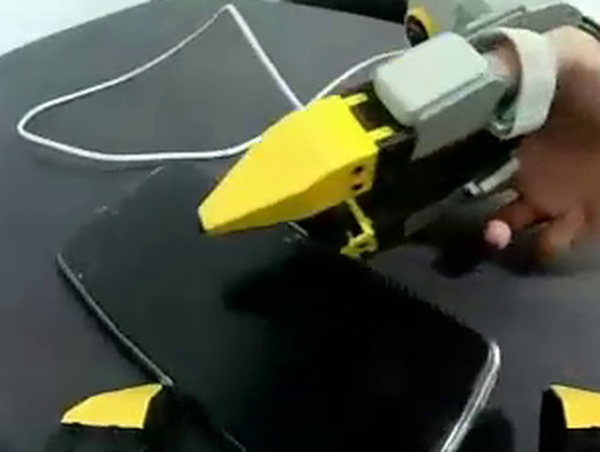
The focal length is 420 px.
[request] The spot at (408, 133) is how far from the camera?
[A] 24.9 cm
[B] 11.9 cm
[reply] B
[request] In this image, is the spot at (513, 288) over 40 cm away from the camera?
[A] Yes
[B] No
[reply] B
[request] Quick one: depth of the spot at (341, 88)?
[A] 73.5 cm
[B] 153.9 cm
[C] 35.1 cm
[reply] C
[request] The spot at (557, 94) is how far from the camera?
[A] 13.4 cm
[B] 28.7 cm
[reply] A
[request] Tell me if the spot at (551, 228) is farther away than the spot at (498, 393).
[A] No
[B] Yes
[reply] B
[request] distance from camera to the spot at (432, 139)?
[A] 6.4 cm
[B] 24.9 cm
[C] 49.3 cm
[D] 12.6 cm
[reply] D
